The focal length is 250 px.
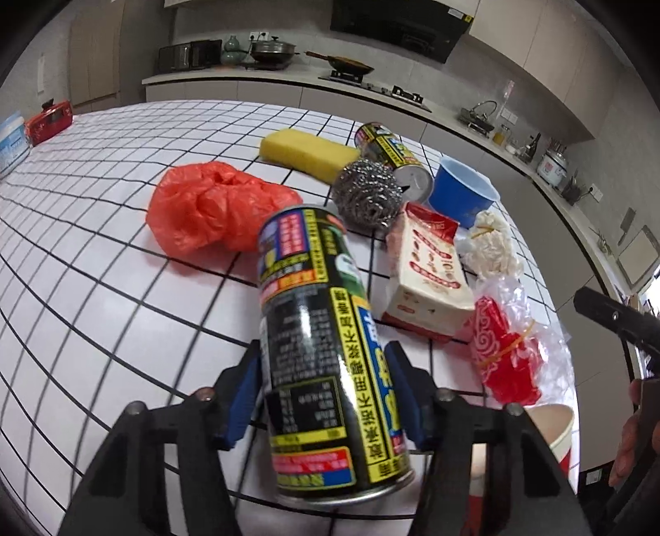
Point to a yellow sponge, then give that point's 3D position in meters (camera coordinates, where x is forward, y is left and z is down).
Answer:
[309,154], at (0.234, 0.014, -0.127)

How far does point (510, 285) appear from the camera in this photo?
131mm

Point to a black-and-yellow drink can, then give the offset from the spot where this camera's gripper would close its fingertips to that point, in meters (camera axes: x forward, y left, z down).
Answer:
(317, 351), offset (-0.045, 0.002, -0.010)

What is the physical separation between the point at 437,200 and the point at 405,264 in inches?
6.41

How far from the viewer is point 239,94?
1.253 meters

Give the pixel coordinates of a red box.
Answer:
(49, 122)

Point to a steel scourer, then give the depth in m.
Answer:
(365, 193), 0.176 m

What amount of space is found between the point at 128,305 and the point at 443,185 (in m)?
0.303

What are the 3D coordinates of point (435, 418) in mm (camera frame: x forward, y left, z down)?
(68, -37, 45)

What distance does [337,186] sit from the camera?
0.624 ft

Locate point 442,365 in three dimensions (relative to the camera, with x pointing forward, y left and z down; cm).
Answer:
(14.3, -7.7, 5.4)

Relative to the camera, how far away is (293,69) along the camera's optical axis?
1.389m

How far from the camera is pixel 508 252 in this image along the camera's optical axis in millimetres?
168

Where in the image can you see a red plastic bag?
(215,210)

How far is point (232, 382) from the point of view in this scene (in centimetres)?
8.4

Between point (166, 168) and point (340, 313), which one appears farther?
point (166, 168)

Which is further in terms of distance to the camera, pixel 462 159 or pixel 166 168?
pixel 462 159

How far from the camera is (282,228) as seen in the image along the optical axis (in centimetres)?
12.0

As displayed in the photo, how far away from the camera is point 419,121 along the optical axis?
1.217 meters

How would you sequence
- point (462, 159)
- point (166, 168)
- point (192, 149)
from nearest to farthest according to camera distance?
point (166, 168), point (192, 149), point (462, 159)

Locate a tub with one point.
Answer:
(12,144)

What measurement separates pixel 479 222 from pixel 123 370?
28.9 centimetres

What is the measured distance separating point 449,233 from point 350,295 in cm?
14.1
